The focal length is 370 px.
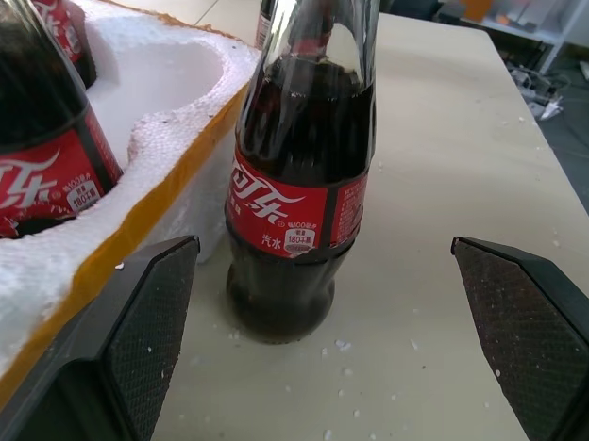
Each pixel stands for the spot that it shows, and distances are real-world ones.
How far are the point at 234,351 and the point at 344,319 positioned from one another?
6.2 centimetres

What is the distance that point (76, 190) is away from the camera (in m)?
0.121

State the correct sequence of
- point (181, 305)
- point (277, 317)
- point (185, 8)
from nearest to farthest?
point (181, 305)
point (277, 317)
point (185, 8)

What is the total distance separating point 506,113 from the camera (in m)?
0.400

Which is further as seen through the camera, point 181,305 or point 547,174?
point 547,174

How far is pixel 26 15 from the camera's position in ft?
0.348

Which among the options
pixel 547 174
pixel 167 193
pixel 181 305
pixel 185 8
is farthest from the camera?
pixel 185 8

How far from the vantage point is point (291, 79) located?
109 mm

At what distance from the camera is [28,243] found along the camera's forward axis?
10.4 cm

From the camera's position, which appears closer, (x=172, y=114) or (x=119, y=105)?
(x=172, y=114)

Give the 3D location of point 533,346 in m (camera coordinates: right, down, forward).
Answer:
(0.045, 0.024, 0.070)

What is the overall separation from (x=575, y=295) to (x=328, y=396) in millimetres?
137

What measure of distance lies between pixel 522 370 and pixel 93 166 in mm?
133

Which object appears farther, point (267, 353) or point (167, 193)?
point (267, 353)

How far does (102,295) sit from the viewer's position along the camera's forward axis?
0.067 m

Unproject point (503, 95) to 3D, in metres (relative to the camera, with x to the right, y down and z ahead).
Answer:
(0.243, -0.146, 0.430)

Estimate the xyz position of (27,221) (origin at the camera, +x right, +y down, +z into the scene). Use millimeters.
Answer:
(-84, 0, 115)

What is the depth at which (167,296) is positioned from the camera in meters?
0.080

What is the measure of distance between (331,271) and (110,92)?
0.509ft

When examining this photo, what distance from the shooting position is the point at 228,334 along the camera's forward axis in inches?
7.65

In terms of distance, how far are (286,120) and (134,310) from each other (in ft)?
0.236

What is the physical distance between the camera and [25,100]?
0.104m

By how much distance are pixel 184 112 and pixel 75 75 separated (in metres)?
0.040
